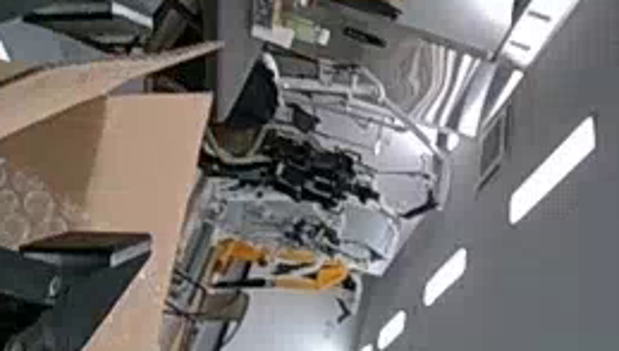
The distance from the surface at x=593, y=122 to the surface at x=510, y=182 is 1.37 m.
Seen from the camera, the surface at x=457, y=309 lies at a depth of 5.27 m.
The surface at x=608, y=185 appears at a camera distance of 3.05 m.
In terms of distance to the camera, between the surface at x=491, y=206 and the surface at x=242, y=37 the larger belongs to the surface at x=491, y=206.
The distance from the camera to the surface at x=352, y=70 is 3.59 m.
Measured point to point, the surface at x=242, y=37 and the surface at x=491, y=206 are 4.32 m apart.
Relative to the camera, the surface at x=593, y=122 sits at a depth of 3.43 m.
